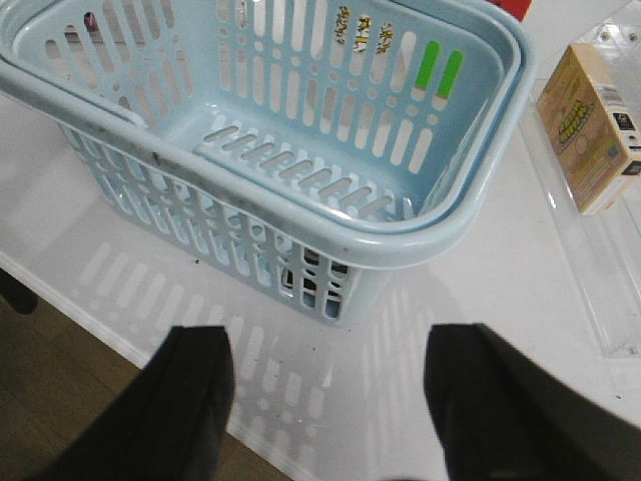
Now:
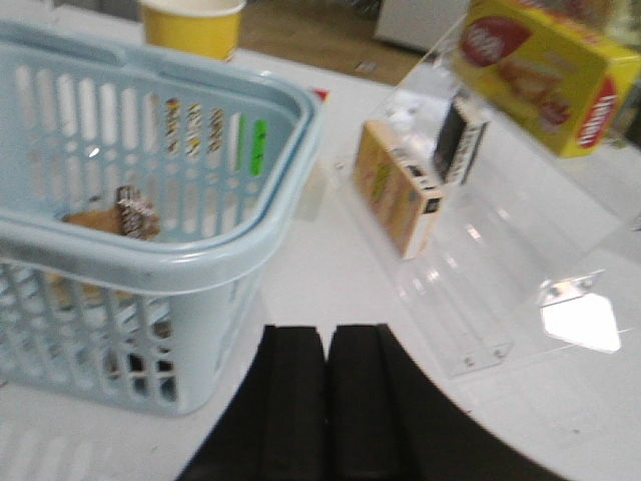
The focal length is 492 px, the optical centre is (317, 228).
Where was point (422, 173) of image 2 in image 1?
[631, 127]
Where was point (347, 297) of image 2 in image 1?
[506, 245]
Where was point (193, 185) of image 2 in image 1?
[373, 104]
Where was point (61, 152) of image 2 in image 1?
[249, 51]
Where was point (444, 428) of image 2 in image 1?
on the gripper
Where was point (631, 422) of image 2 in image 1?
out of view
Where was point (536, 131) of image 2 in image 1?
out of view
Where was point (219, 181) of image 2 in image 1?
[399, 106]
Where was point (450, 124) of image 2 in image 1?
out of view
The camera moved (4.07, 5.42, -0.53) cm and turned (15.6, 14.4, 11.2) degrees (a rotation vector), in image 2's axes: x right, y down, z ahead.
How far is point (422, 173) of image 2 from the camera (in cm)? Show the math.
Match in image 1: (631, 127)
Lens distortion: small
Corrected for the turn = (631, 127) rotated by (-15.6, -14.4, -11.2) degrees = (463, 226)
Parallax in y = 226 - 173 = 53 px
Pixels from centre = 226 - 228 = -2 px
Depth = (focal length · move down - pixels from centre · move ahead) / parallax = (492 · 5.42 - (-2) · (-0.53)) / 53 = (2666.64 - 1.06) / 53 = 2665.58 / 53 = 50.3 cm
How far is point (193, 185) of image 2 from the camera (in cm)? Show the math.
Match in image 1: (373, 104)
Lens distortion: small
Corrected for the turn = (373, 104) rotated by (-15.6, -14.4, -11.2) degrees = (237, 244)
Parallax in y = 244 - 185 = 59 px
Pixels from centre = 244 - 228 = 16 px
Depth = (focal length · move down - pixels from centre · move ahead) / parallax = (492 · 5.42 - 16 · (-0.53)) / 59 = (2666.64 - (-8.48)) / 59 = 2675.12 / 59 = 45.3 cm
